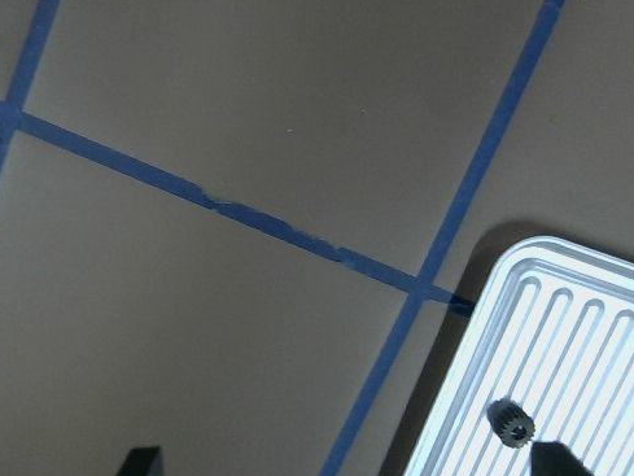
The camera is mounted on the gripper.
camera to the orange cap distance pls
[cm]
No orange cap in view.
